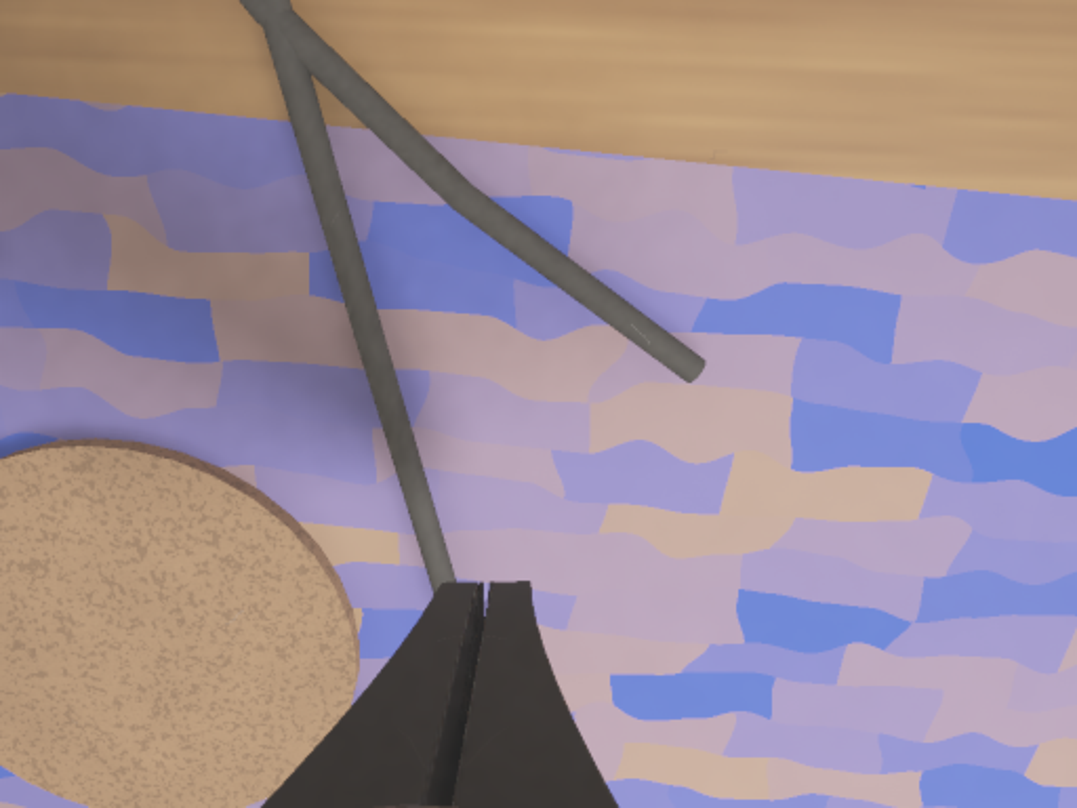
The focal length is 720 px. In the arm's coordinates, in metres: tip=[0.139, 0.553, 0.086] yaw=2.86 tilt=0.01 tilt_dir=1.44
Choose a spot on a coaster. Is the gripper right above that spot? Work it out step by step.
Coaster: at (160, 630)
Spot straight below the gripper: (497, 510)
Gap right in the image ≈ -0.075 m
Gap up in the image ≈ -0.026 m
Image right, in the arm's axes = (cos(yaw), sin(yaw)) = (cos(2.86), sin(2.86)) = (-0.961, 0.278)
Image up, in the arm's axes = (-sin(yaw), cos(yaw)) = (-0.278, -0.961)
Move = gap right × image right + gap up × image up = -0.075 × (-0.961, 0.278) + (-0.026) × (-0.278, -0.961) = (0.079, 0.004) m
Goal = tip + move = (0.139, 0.553) + (0.079, 0.004) = (0.218, 0.557) m
Length of the move = √(0.079² + 0.004²) = 0.079 m
Lined up (within 0.02 m)? 0.079 ≥ 0.02, so no
